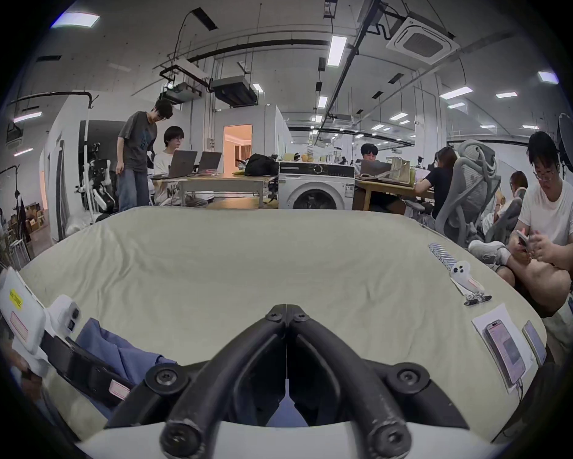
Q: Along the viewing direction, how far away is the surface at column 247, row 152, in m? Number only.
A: 6.08
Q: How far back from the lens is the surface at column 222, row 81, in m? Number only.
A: 3.65
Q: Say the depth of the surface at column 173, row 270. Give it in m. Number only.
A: 0.37
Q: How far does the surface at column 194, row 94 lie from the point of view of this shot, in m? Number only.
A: 4.05
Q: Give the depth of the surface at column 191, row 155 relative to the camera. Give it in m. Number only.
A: 1.27
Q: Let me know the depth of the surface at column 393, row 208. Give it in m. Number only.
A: 1.52
